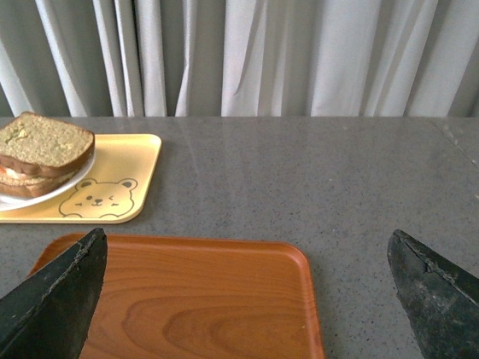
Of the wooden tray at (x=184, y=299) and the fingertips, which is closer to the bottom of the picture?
The wooden tray at (x=184, y=299).

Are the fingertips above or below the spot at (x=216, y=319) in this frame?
Above.

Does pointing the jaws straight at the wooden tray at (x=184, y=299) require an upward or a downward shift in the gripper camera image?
Down.

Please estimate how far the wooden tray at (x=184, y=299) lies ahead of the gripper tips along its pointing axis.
15.6 centimeters.

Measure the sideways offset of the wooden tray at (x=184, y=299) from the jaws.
Left by 4.5 centimeters.

